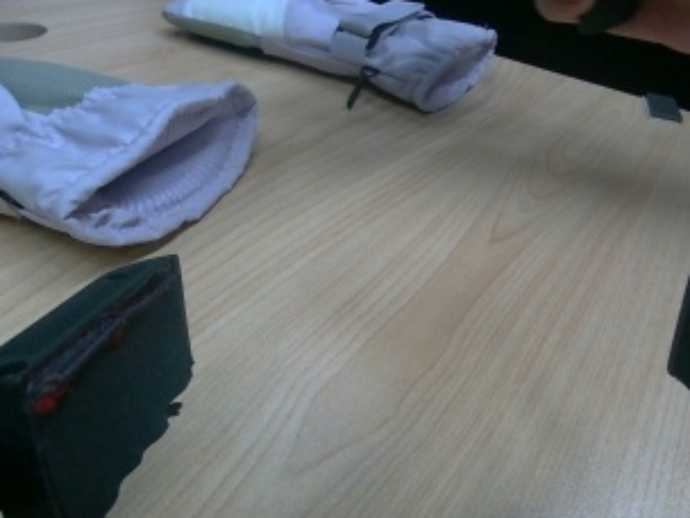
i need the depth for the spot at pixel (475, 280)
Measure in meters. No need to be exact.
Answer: About 0.19 m
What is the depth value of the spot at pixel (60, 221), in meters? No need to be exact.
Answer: About 0.17 m
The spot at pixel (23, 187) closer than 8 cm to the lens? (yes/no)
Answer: No
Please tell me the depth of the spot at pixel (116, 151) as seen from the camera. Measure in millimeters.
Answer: About 188 mm
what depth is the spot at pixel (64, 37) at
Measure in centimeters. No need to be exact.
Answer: About 38 cm
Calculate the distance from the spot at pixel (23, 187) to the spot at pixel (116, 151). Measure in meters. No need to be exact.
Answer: About 0.03 m
